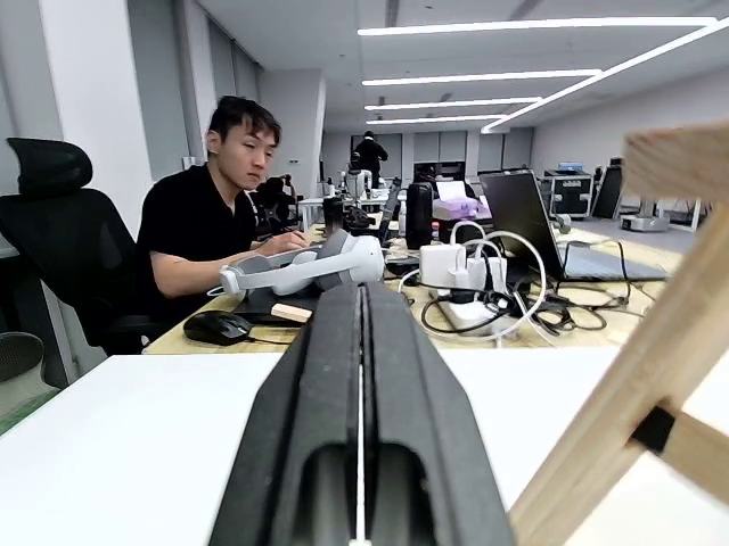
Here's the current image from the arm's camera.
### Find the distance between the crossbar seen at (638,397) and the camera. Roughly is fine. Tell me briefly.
Roughly 12cm from the viewpoint.

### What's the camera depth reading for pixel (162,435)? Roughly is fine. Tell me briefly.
That's 33cm.

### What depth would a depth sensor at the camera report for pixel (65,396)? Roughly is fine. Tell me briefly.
I'd estimate 40cm.

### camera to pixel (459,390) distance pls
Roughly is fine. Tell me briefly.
Approximately 6cm.

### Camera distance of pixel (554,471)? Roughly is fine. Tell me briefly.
The depth is 14cm.

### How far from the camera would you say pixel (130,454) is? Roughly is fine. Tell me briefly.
Somewhere near 31cm.

